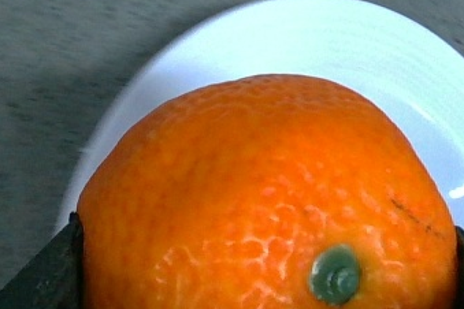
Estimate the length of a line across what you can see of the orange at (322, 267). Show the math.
True size ≈ 6.2 cm
Edge pixels: (84, 279), (456, 261)
Apparent size = sqrt((456 - 84)^2 + (279 - 261)^2) = 372 px
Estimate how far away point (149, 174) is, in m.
0.086
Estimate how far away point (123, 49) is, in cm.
20.5
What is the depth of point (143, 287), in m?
0.079
